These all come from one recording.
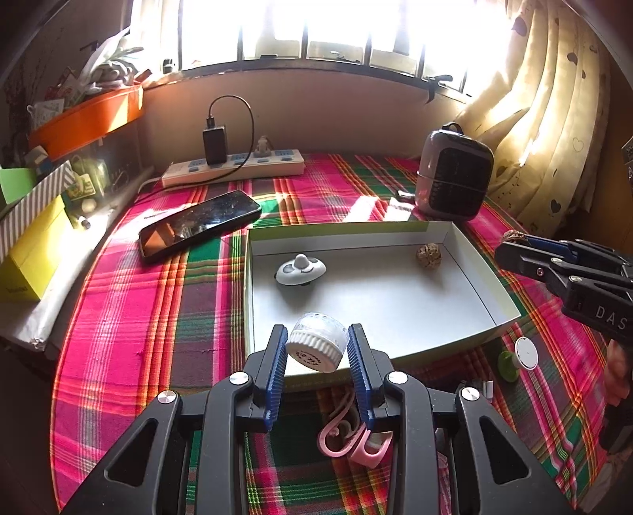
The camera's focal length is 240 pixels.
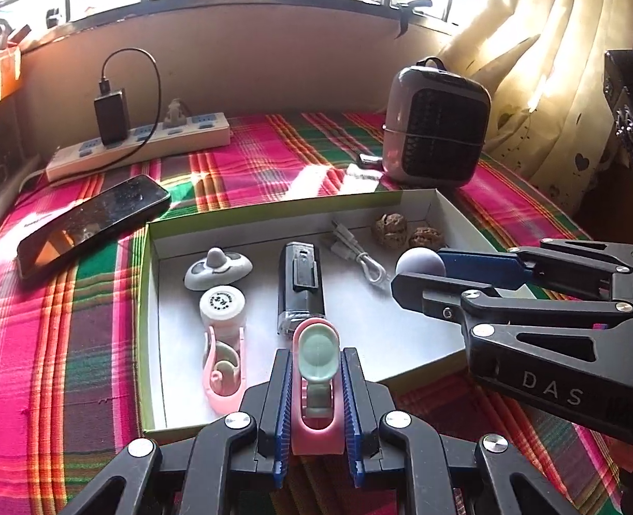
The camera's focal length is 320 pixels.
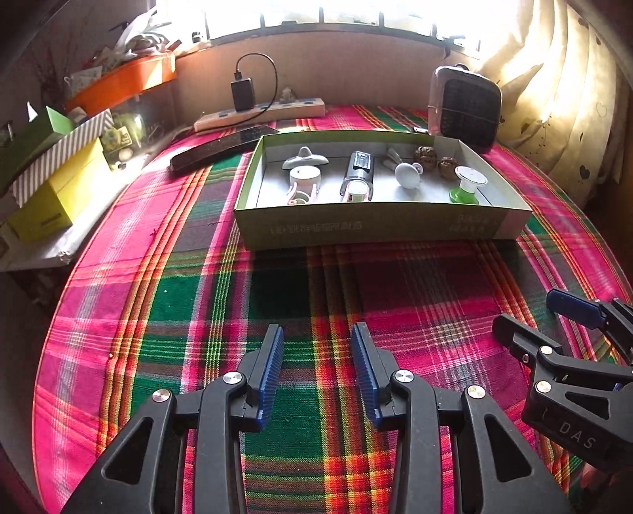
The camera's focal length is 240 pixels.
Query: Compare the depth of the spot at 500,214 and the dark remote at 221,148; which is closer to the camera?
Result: spot at 500,214
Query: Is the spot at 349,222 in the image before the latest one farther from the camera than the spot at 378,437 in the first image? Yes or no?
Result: Yes
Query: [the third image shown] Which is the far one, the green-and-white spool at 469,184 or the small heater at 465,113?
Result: small heater
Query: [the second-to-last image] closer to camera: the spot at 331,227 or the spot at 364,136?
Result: spot at 331,227
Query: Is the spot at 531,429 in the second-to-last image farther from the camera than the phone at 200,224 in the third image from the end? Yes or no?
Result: No
